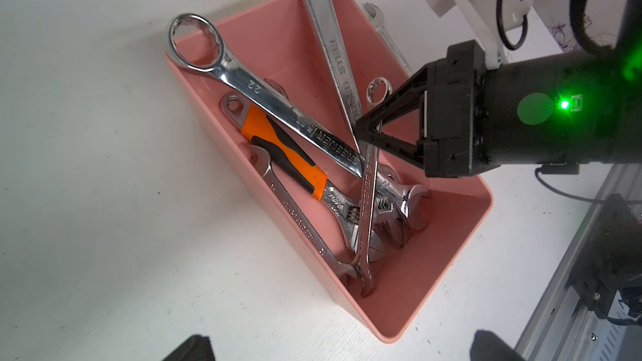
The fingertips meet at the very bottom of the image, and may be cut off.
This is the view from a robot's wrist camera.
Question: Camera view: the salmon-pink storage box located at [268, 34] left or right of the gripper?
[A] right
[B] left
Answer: [B]

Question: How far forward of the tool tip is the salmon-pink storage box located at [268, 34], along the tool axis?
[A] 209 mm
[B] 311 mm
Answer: [A]

